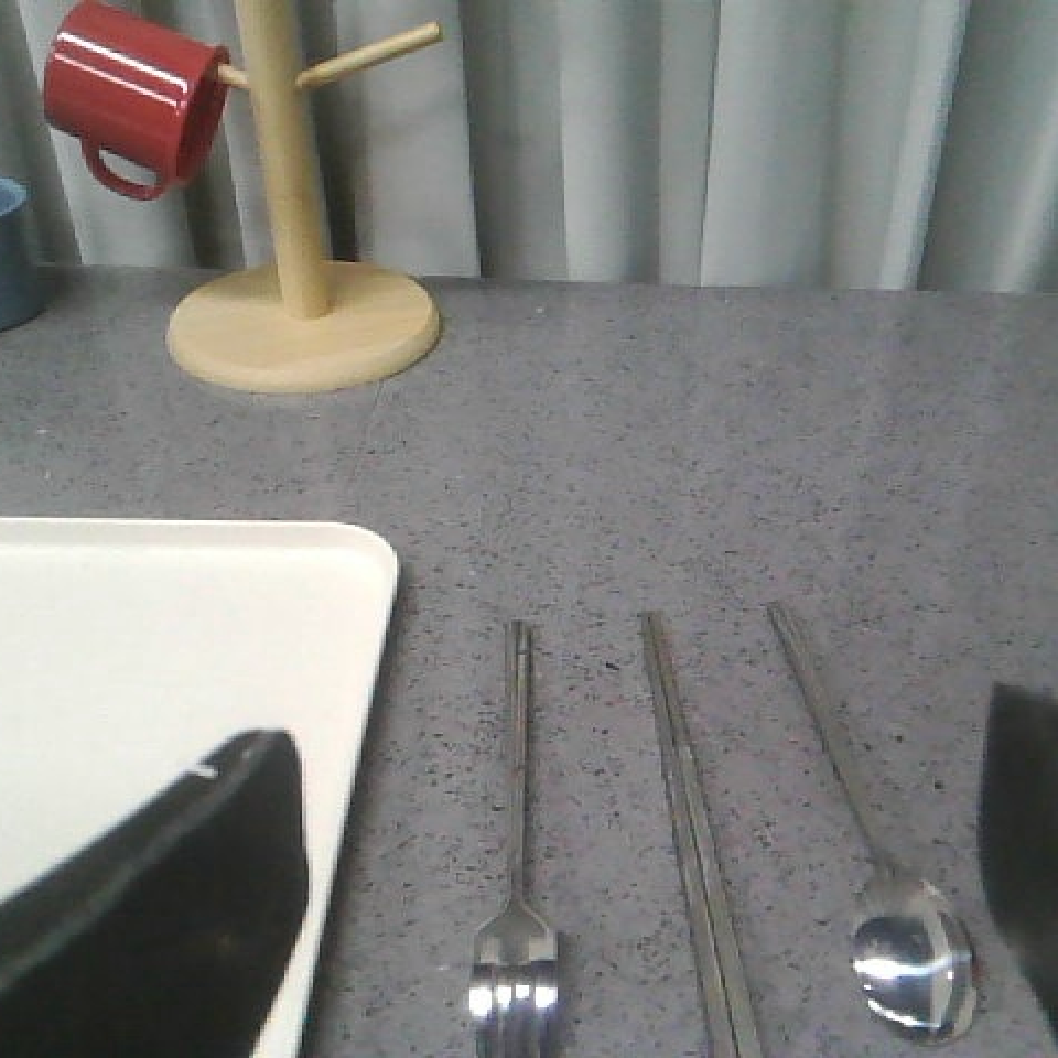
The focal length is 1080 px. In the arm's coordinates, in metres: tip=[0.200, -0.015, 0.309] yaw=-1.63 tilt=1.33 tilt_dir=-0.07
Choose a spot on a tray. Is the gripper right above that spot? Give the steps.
Tray: at (144, 664)
Spot straight below the gripper: below the image
Error right in the image ≈ -0.183 m
Error up in the image ≈ 0.222 m
Image right, in the arm's axes = (cos(yaw), sin(yaw)) = (cos(-1.63), sin(-1.63)) = (-0.059, -0.998)
Image up, in the arm's axes = (-sin(yaw), cos(yaw)) = (0.998, -0.059)
Move = error right × image right + error up × image up = -0.183 × (-0.059, -0.998) + 0.222 × (0.998, -0.059) = (0.232, 0.170) m
Target = tip + move = (0.200, -0.015) + (0.232, 0.170) = (0.432, 0.155) m
Length of the move = √(0.232² + 0.170²) = 0.288 m
Lined up (within 0.02 m)? 0.288 ≥ 0.02, so no
